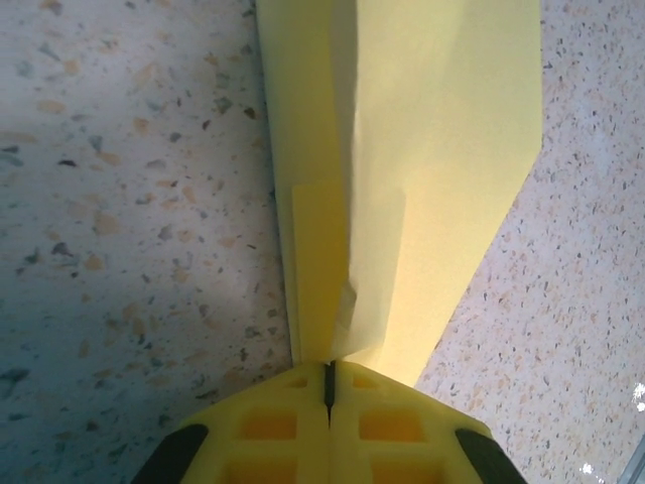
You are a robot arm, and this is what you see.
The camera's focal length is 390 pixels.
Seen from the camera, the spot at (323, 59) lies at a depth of seven centimetres.
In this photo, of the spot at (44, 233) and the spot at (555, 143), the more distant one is the spot at (555, 143).
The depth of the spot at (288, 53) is seven centimetres.
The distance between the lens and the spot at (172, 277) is seven centimetres.
